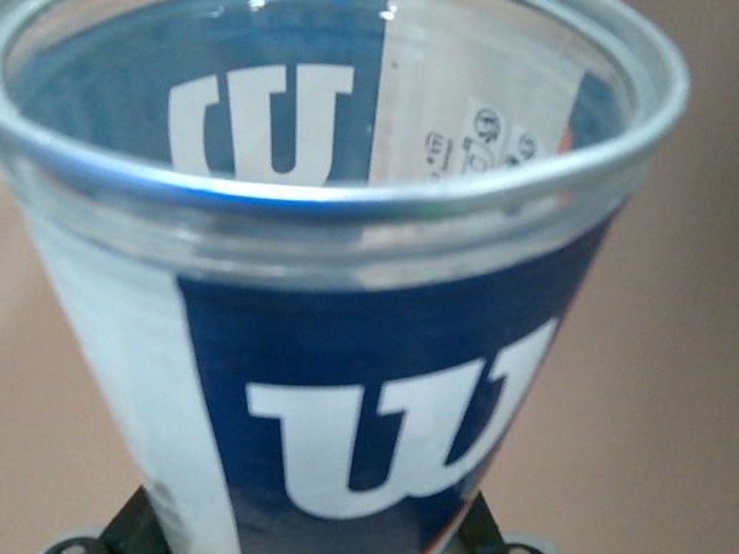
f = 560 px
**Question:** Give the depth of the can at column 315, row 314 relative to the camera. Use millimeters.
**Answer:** approx. 59mm

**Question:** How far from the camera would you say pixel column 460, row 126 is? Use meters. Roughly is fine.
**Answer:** approx. 0.13m

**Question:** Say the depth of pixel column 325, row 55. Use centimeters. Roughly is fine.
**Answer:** approx. 13cm

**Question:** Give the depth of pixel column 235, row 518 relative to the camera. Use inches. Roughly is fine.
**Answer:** approx. 3in

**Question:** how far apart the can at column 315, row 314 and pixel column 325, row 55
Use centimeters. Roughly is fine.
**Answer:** approx. 9cm

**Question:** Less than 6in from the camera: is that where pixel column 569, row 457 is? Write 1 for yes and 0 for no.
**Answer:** 0

